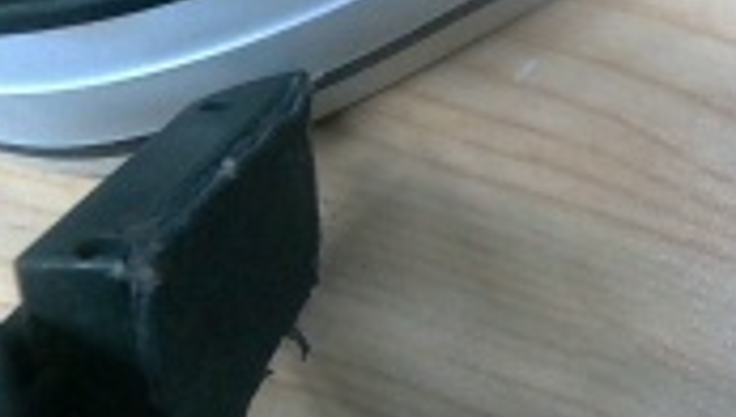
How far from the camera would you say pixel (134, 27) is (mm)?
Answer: 89 mm
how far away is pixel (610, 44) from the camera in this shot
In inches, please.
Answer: 4.3 in
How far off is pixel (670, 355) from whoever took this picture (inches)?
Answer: 3.8 in
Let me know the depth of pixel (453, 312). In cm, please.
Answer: 10.4 cm
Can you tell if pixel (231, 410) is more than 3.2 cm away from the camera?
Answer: Yes
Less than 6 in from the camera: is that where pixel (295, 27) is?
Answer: Yes
